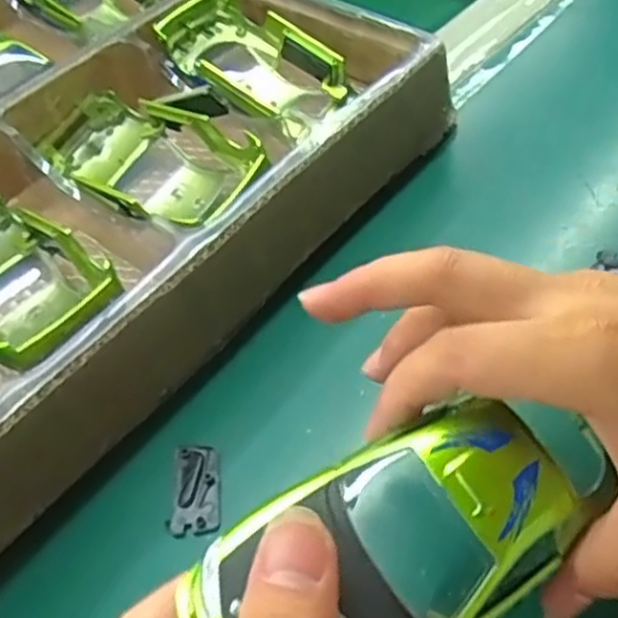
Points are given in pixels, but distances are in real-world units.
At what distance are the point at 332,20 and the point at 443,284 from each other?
24.1 cm

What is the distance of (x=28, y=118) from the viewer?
14.75 inches

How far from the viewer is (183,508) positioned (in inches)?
11.15

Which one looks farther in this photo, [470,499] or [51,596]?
[51,596]

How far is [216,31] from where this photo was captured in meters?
0.415

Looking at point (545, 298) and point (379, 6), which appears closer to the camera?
point (545, 298)

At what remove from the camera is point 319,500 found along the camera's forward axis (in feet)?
0.613

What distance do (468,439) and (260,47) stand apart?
0.954 ft

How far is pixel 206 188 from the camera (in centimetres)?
36.4

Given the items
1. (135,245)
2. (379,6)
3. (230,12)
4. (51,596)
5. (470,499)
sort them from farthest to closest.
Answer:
(379,6) > (230,12) > (135,245) > (51,596) > (470,499)

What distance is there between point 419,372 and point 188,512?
12.5 cm

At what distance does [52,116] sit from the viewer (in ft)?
1.259

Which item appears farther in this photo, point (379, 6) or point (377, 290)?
point (379, 6)

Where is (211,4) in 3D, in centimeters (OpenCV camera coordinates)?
(-5.4, -16.9, 40.8)

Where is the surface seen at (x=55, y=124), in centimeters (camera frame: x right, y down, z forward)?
(-12.7, -9.4, 38.6)

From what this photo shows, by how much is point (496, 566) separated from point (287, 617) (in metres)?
0.052

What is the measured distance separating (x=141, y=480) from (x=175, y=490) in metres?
0.014

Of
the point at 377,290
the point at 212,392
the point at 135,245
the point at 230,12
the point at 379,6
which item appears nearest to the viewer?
the point at 377,290

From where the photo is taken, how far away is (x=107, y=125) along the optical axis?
39.6cm

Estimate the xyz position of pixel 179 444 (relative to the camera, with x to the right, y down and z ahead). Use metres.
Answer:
(-0.049, 0.051, 0.298)

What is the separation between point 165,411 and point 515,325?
0.165 metres

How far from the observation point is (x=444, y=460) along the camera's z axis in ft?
0.615

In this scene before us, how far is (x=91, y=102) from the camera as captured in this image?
39.2cm
